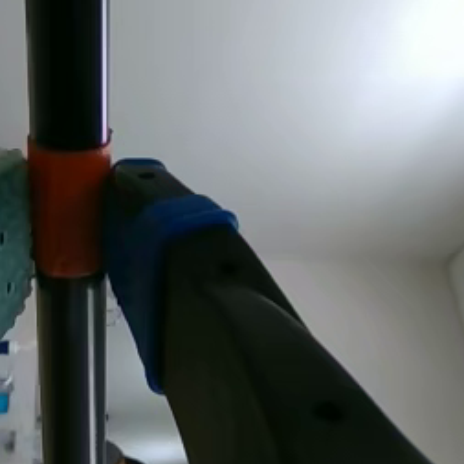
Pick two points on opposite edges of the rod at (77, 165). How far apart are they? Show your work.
Physical size ≈ 1.3 cm
Edges: (28, 165), (109, 165)
Apparent size = 109 − 28 = 81 px
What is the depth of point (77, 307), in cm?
12.5
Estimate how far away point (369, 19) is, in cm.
170.0
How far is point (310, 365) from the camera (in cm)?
7.2
